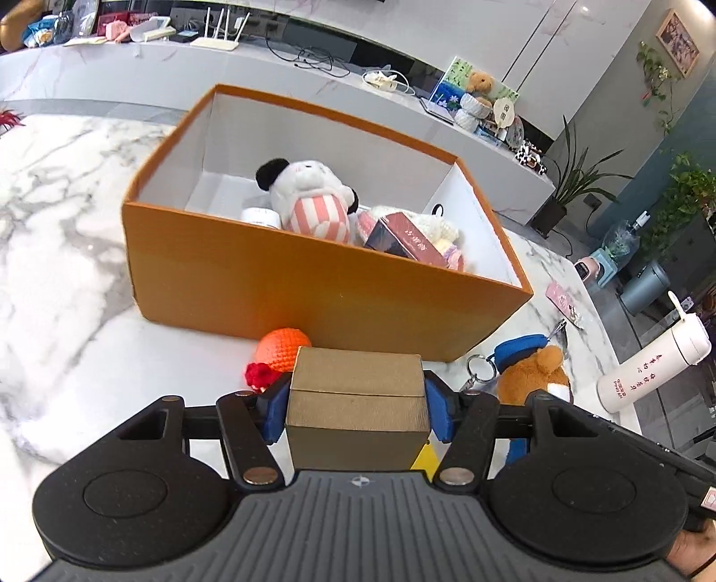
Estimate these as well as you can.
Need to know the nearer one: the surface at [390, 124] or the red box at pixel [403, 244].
the red box at pixel [403, 244]

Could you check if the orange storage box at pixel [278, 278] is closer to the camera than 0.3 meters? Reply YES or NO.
YES

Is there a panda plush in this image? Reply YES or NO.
YES

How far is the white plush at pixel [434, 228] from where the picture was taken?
around 0.317 meters

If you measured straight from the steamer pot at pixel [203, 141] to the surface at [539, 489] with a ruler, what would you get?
not visible

